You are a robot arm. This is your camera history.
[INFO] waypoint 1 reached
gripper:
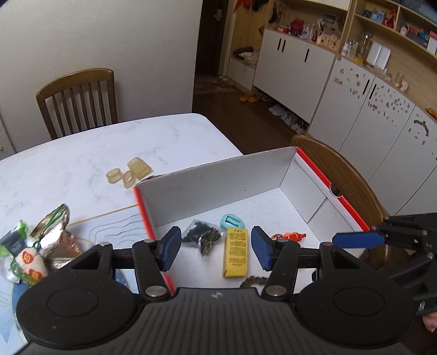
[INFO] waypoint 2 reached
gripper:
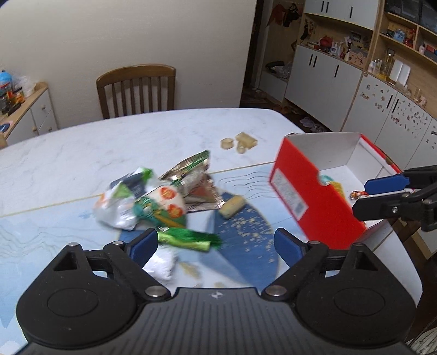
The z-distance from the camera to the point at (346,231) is 23 cm.
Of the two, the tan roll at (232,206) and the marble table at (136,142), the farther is the marble table.
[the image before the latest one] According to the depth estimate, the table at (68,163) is 38 cm from the camera.
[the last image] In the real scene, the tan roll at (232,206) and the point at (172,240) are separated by 11 cm, point to point.
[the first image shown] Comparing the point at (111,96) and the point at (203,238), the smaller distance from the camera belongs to the point at (203,238).
